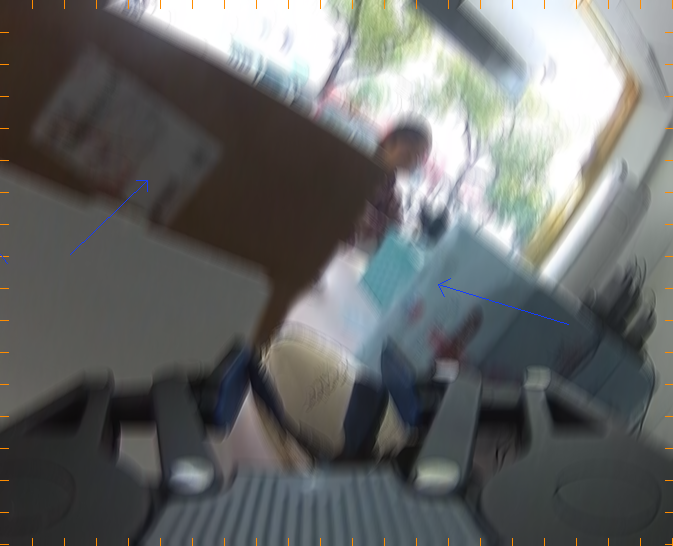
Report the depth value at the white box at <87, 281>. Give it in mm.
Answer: About 199mm from the camera.
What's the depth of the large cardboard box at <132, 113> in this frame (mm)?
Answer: About 250mm from the camera.
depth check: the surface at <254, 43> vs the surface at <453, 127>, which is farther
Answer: The surface at <453, 127> is further away.
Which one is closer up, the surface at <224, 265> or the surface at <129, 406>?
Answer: The closer one is the surface at <129, 406>.
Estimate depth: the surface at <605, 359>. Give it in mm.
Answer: Somewhere near 686mm.
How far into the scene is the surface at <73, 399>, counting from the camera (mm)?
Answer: It's 80mm away.
